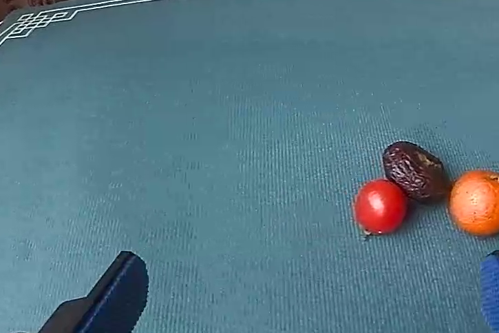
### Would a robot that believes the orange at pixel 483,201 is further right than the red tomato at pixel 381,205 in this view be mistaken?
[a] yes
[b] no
b

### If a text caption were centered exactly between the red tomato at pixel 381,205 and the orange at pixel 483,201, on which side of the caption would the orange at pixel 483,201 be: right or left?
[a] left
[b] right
b

